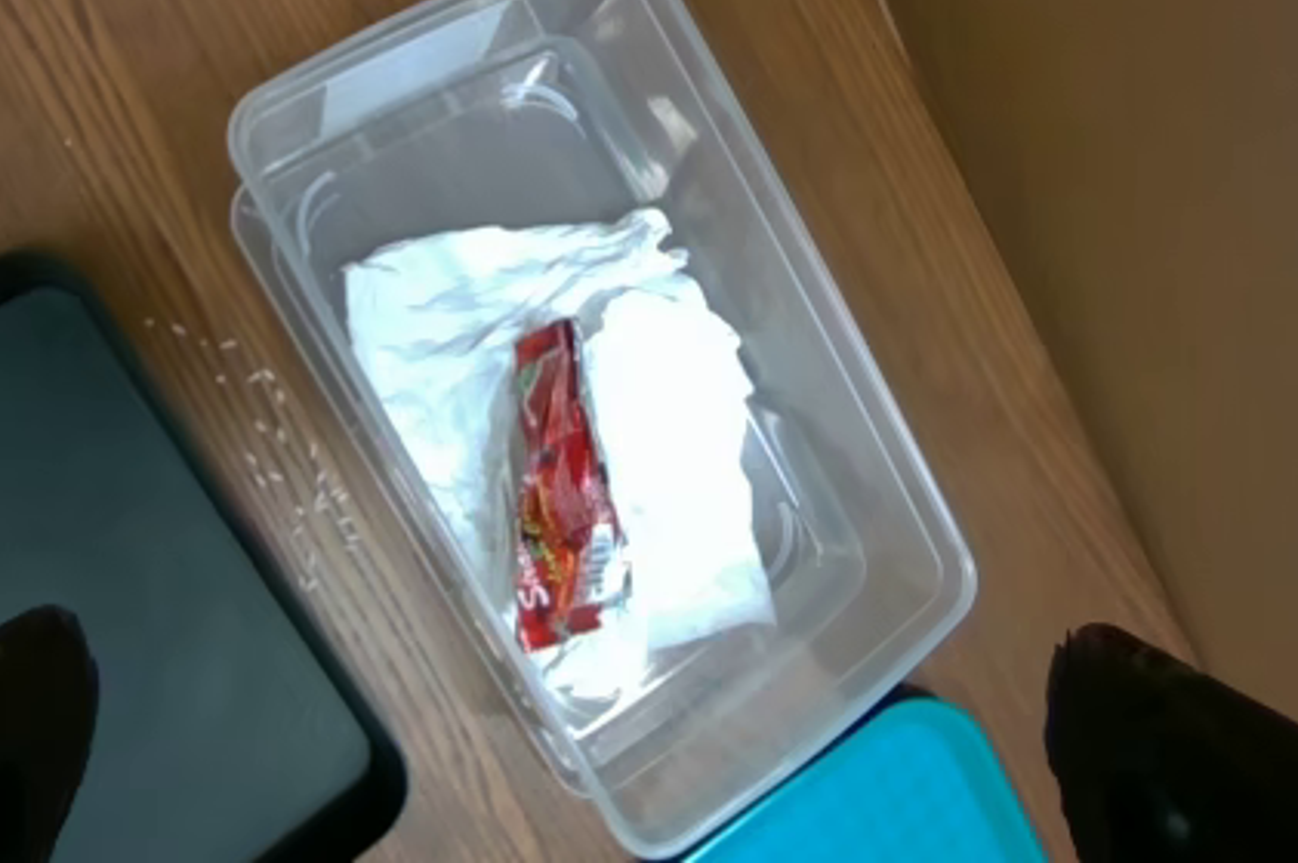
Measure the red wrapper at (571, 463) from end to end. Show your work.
Physical size ~ 12.9 cm
Endpoints: (571, 325), (571, 636)
Size in pixels = 636 - 325 = 311 px
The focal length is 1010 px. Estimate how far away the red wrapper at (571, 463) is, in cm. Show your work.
Depth = focal length * physical size / size in pixels = 1010 * 12.9 / 311 = 41.9 cm
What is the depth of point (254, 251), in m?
0.436
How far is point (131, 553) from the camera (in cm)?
40.7
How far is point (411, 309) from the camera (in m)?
0.439
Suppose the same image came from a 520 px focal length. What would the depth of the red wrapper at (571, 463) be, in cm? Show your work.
Depth = focal length * physical size / size in pixels = 520 * 12.9 / 311 = 21.6 cm
